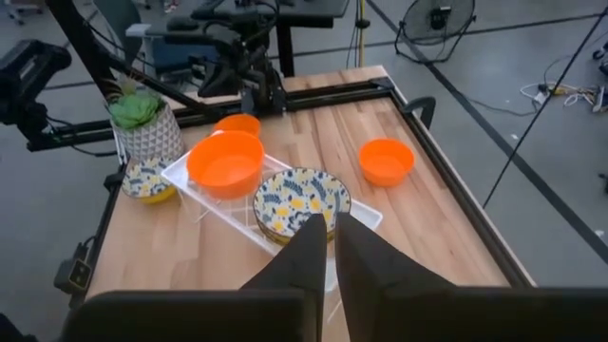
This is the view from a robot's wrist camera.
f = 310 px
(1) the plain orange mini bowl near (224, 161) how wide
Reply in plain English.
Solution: A gripper closing on the plain orange mini bowl near (224, 161) needs an opening of about 0.115 meters.
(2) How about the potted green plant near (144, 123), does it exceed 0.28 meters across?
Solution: No.
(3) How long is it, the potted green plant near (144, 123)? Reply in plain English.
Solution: Lengthwise, the potted green plant near (144, 123) comes in at around 0.183 meters.
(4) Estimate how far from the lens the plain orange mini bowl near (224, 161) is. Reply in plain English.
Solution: The camera is separated from the plain orange mini bowl near (224, 161) by 0.520 meters.
